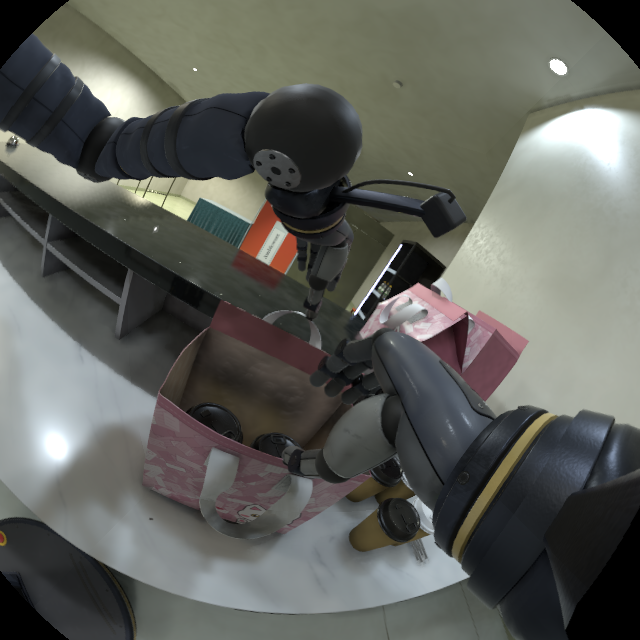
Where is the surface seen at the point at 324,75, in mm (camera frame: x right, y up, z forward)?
(52, 2849, 1838)

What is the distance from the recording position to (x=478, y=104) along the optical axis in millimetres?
1150

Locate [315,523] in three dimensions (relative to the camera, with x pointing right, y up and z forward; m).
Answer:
(-0.008, -0.376, 0.343)

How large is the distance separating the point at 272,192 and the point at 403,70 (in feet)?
8.252

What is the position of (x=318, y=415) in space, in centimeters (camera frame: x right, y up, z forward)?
(-0.3, -16.0, 38.9)

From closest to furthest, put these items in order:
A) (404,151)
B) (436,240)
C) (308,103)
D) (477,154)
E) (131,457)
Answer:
(308,103), (131,457), (477,154), (404,151), (436,240)

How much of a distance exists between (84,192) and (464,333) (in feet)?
3.284

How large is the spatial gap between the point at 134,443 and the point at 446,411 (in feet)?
1.448

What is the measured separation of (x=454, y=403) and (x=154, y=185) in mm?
8929

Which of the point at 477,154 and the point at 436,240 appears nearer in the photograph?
the point at 477,154

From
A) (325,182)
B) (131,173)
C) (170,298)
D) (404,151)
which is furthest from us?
(404,151)

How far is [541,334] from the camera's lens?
587 millimetres

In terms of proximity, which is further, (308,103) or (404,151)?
(404,151)

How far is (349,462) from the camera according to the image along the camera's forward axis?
95 millimetres

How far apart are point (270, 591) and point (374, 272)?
7009 millimetres

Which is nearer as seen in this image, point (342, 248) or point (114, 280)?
point (342, 248)

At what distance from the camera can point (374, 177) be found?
15.042 ft

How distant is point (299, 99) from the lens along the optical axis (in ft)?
0.286

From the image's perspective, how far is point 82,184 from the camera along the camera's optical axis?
403mm

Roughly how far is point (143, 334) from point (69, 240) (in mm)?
373

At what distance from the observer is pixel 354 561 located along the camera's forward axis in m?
0.289

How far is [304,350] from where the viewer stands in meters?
0.351

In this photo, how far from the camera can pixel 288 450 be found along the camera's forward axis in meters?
0.153
